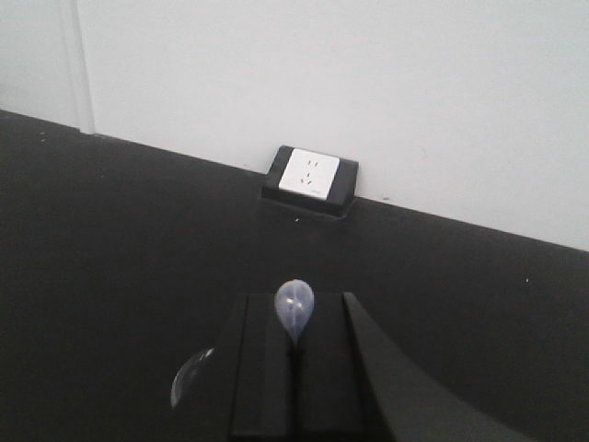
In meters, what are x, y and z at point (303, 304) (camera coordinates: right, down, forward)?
(0.002, 0.023, 0.109)

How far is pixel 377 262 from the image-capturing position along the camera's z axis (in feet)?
2.151

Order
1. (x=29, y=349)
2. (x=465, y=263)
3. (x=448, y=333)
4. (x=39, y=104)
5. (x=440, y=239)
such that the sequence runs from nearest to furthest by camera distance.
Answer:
(x=29, y=349), (x=448, y=333), (x=465, y=263), (x=440, y=239), (x=39, y=104)

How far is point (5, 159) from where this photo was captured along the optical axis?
0.829 metres

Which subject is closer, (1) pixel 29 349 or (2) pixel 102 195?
(1) pixel 29 349

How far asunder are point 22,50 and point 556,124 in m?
0.996

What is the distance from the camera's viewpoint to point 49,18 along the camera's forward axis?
87.8 centimetres

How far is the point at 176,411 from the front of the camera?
0.075 meters

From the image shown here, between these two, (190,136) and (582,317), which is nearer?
(582,317)

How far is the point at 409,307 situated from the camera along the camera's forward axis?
57.9 cm

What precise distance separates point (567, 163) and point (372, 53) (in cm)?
33.7

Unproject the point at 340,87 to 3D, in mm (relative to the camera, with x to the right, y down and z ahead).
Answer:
(78, -198, 748)

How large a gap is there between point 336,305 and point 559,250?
0.746 meters

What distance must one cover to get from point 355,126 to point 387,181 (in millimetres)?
114

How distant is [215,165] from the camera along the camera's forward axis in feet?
2.910

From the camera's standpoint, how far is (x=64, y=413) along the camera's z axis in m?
0.409

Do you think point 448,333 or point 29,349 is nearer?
point 29,349

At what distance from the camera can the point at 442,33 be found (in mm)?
662

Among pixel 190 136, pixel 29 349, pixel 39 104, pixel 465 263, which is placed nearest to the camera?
pixel 29 349

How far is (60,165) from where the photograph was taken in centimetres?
82.6

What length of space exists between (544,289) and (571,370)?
0.149m

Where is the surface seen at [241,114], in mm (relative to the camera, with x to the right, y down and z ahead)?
(-96, -171, 833)

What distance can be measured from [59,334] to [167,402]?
0.498ft
